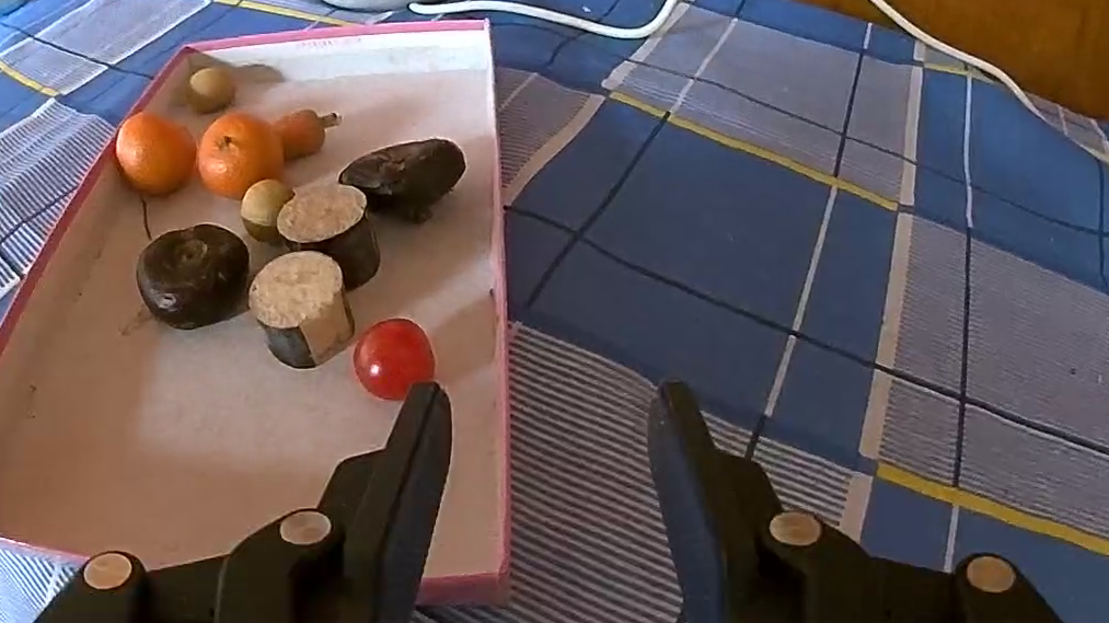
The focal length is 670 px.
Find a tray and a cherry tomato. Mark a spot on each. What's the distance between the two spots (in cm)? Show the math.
Tray: at (463, 260), depth: about 25.6 cm
Cherry tomato: at (394, 357), depth: about 19.6 cm
Gap in the image plane: about 2.9 cm
Depth gap = 25.6 - 19.6 = 6.0 cm
Total distance = sqrt(gap in the image plane^2 + depth gap^2) = sqrt(2.9^2 + 6.0^2) = 6.7 cm
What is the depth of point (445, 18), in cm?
42.5
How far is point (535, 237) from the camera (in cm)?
27.3
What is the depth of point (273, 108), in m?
0.340
